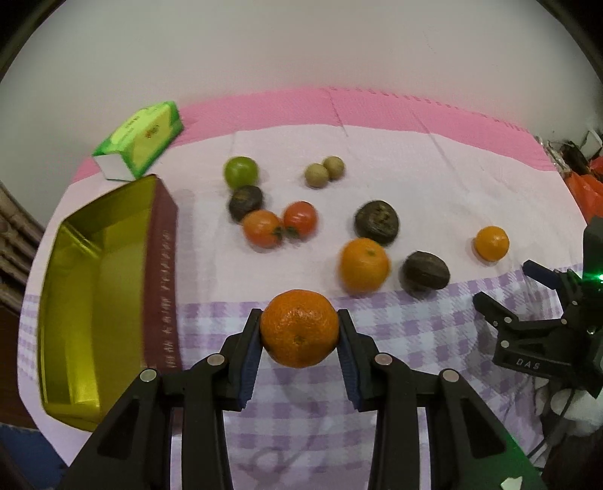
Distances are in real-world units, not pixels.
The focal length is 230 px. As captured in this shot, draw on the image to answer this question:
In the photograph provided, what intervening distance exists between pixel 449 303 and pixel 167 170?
36.2 centimetres

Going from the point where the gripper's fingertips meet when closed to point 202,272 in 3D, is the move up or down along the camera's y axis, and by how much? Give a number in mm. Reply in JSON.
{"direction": "up", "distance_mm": 21}

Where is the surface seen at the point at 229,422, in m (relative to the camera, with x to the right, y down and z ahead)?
(-0.052, 0.122, 0.133)

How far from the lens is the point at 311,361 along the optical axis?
0.097 m

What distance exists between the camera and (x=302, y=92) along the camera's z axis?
0.350m

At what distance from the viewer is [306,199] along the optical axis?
0.741 ft

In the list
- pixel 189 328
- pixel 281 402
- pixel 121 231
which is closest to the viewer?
pixel 281 402

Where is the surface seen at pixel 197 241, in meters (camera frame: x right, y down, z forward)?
(-0.098, -0.015, 0.207)

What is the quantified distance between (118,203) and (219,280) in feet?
0.535

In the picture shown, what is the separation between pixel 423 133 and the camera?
290mm

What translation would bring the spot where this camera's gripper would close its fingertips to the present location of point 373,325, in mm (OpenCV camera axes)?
(56, 18, 35)

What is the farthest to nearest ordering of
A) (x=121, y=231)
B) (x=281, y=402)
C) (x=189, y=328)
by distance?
(x=121, y=231) → (x=189, y=328) → (x=281, y=402)

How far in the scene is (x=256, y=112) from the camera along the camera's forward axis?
32.1 centimetres

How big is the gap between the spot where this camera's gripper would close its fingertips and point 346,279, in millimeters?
51

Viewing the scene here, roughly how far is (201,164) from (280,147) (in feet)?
0.340

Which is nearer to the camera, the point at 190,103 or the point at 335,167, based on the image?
the point at 335,167

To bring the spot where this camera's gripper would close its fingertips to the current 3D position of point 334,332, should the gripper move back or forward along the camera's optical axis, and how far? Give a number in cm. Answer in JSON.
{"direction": "back", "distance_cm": 3.3}

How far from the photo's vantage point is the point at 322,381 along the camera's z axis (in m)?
0.148

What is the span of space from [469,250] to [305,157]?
0.211 meters

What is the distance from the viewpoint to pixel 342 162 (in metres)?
0.228

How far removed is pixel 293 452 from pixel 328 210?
0.210 m

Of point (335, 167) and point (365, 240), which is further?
point (335, 167)

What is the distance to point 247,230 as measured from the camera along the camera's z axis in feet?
0.605

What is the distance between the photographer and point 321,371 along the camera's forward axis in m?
0.151

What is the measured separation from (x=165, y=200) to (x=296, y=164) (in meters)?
0.148

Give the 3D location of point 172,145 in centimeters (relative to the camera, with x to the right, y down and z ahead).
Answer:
(-20.2, -17.6, 29.8)
